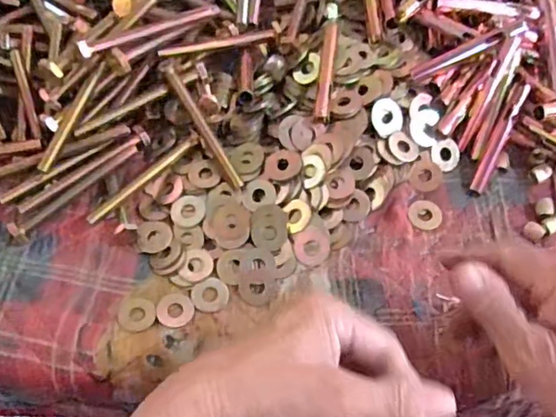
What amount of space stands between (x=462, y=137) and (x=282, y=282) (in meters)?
0.178

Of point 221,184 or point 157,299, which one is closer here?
point 157,299

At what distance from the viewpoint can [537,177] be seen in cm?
40.5

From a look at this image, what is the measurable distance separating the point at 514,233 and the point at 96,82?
0.314 m

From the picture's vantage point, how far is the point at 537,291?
0.266m

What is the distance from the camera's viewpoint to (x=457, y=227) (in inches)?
15.48

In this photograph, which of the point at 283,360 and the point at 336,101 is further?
the point at 336,101

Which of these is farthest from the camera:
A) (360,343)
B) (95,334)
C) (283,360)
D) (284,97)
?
(284,97)

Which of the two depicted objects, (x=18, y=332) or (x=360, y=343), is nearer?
(x=360, y=343)

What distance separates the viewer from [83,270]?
380 millimetres

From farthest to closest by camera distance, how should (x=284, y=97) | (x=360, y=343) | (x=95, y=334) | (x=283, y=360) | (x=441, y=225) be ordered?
1. (x=284, y=97)
2. (x=441, y=225)
3. (x=95, y=334)
4. (x=360, y=343)
5. (x=283, y=360)

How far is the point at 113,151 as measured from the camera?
0.419 meters

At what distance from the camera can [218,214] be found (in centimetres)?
38.9

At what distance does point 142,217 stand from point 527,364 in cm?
27.2

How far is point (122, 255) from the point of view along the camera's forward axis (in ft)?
1.265

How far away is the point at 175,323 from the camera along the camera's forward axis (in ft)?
1.176

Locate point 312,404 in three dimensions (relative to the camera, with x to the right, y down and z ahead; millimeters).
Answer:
(15, 86, 231)

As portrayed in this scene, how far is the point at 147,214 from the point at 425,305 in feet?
0.674

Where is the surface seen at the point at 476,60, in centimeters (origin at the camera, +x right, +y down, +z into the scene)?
(14.8, -10.8, 42.5)

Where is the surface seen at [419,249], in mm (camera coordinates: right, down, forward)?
(99, 30, 383)

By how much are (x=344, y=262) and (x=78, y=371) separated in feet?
0.621

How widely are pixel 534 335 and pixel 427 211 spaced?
0.156 m

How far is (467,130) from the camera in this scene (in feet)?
1.376
